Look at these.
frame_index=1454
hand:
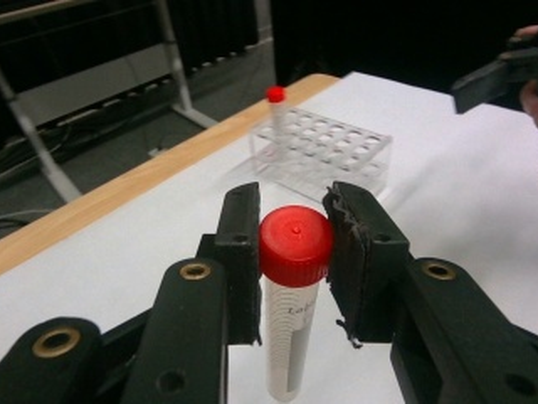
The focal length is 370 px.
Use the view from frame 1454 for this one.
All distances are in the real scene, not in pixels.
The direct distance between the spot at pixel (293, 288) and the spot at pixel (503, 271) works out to 0.339 m.
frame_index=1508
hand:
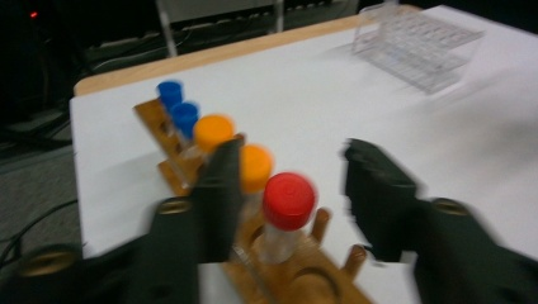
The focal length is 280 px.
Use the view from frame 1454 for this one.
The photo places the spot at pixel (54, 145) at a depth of 1.817 m.
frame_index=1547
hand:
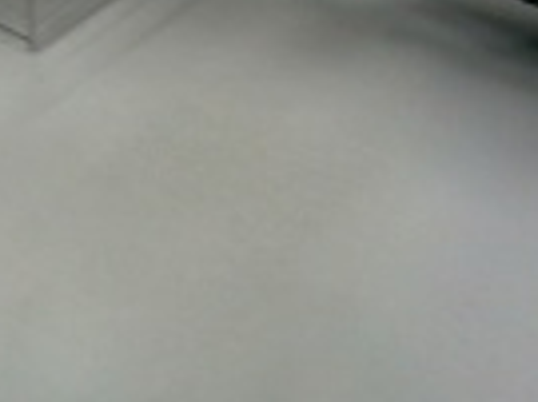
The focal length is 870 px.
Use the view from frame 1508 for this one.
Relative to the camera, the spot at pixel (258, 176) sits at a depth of 0.126 m.
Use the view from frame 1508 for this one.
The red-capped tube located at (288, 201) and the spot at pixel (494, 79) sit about 0.492 m from each other.
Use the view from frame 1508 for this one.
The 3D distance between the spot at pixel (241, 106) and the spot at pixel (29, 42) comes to 1.238 m.
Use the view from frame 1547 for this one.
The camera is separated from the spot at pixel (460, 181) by 0.345 m.
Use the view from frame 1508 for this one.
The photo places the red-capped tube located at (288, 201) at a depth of 0.090 m.
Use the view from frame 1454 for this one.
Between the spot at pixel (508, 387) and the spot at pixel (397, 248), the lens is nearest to the spot at pixel (508, 387).
